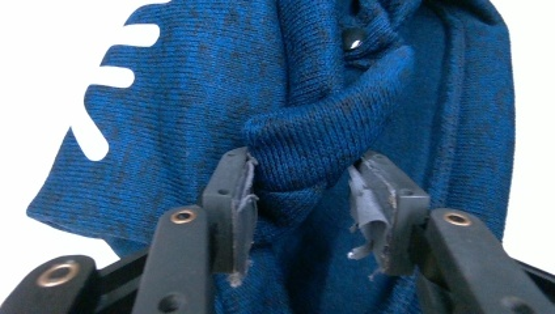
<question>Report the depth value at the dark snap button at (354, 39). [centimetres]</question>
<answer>12.2 centimetres</answer>
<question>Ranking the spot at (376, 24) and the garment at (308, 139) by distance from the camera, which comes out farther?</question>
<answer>The spot at (376, 24)</answer>
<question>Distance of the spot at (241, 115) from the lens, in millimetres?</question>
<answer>117 millimetres</answer>
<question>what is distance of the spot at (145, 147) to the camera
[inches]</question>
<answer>5.2 inches</answer>
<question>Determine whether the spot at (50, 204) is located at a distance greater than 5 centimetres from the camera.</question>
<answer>Yes</answer>
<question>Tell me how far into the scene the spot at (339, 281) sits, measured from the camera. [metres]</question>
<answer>0.122 metres</answer>
